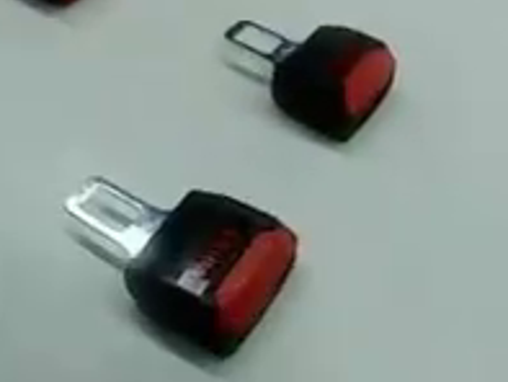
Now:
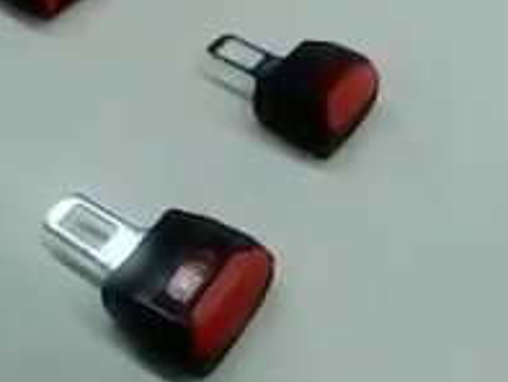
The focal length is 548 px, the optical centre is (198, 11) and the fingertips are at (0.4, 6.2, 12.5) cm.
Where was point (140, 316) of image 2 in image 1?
[163, 298]
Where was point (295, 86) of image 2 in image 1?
[312, 71]
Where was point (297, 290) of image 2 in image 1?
[318, 269]
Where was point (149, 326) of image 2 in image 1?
[172, 308]
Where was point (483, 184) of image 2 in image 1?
[496, 170]
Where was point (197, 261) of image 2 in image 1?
[220, 242]
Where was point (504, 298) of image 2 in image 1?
out of view
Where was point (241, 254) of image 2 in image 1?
[263, 234]
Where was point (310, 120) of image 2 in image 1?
[328, 104]
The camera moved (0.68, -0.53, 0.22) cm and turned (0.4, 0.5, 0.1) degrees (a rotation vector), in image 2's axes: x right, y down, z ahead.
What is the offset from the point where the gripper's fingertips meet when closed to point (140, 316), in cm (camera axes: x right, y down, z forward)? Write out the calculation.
Same point in image 1: (163, 298)
Lens distortion: too large to triangulate
Estimated depth ≈ 16.6 cm
Right of the camera ≈ -2.0 cm
Down from the camera ≈ 10.5 cm
Offset = (right, down, depth) - fingertips = (-2.0, 10.5, 16.6) - (0.4, 6.2, 12.5) = (-2.4, 4.3, 4.1) cm
Would closing now pinch that exact spot? no
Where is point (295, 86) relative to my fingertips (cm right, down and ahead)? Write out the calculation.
Same point in image 1: (312, 71)
Lens distortion: too large to triangulate
Estimated depth ≈ 25.5 cm
Right of the camera = (x - centre x) * depth / focal length = (295 - 198) * 25.5 / 548 = 4.5 cm
Down from the camera = (y - centre y) * depth / focal length = (86 - 11) * 25.5 / 548 = 3.5 cm
Offset = (right, down, depth) - fingertips = (4.5, 3.5, 25.5) - (0.4, 6.2, 12.5) = (4.1, -2.7, 13.0) cm
Would closing now pinch that exact spot? no
